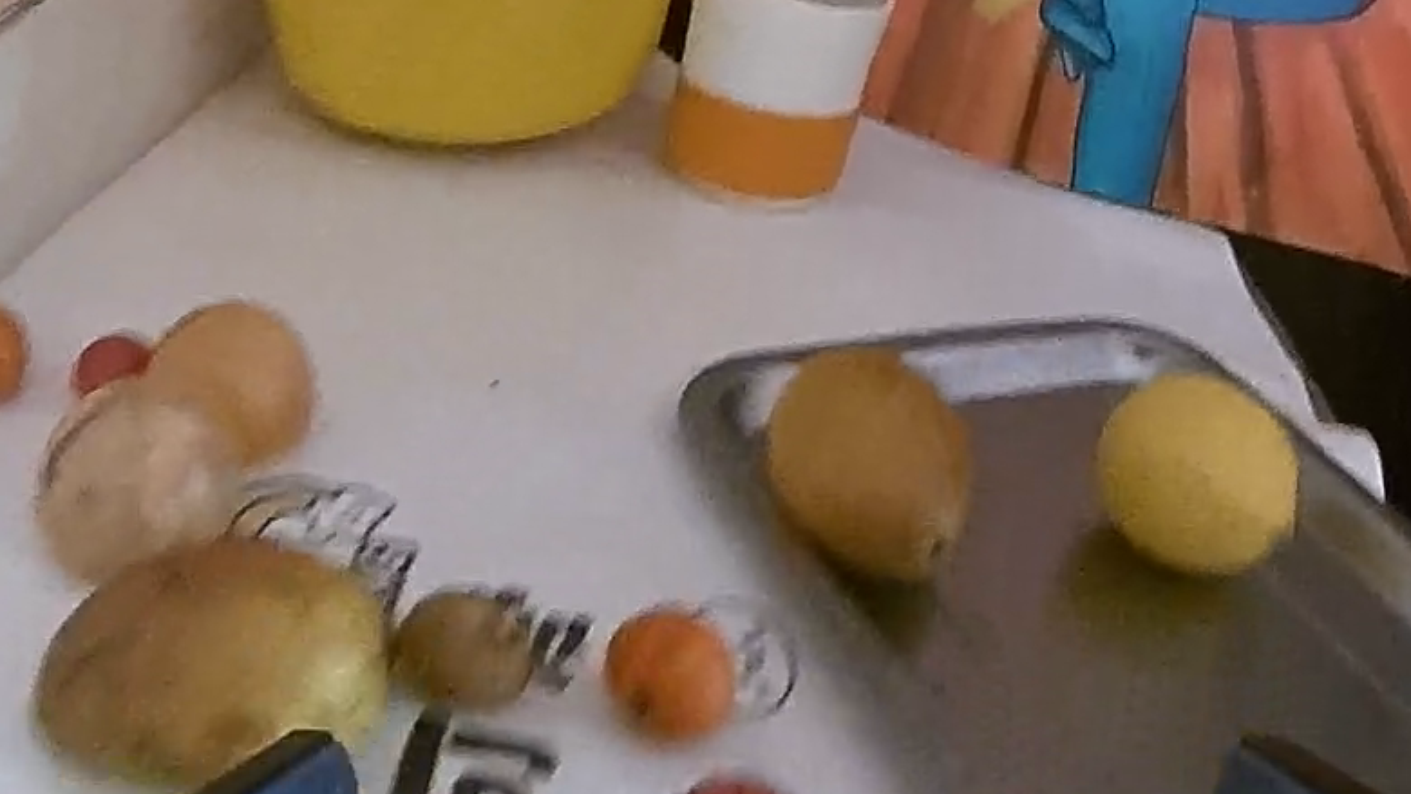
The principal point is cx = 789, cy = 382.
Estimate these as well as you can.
Input: Can you work out the 3D position of the orange-and-white cup relative to the camera? Please use x right, y down, z forward and give the numbers in millimetres.
Output: (-4, -135, 535)
Input: Where would the yellow lemon be in the camera's coordinate system (x right, y down, z forward)? Give x, y, z in millimetres.
Output: (114, 16, 364)
